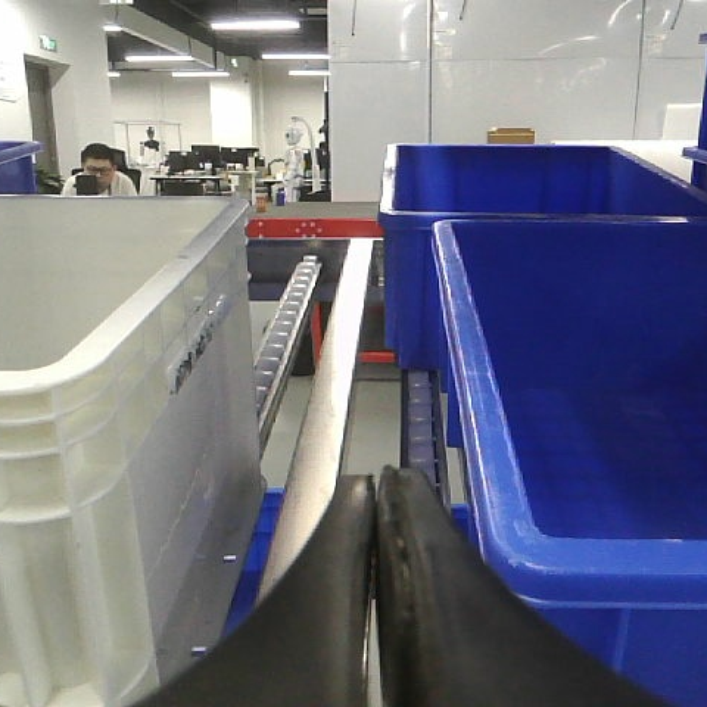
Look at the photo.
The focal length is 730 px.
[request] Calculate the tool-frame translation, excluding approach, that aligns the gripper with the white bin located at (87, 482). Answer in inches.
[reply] 4.2 inches to the left, 3.1 inches down.
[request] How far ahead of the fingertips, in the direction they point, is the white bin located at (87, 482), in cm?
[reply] 13.2 centimeters.
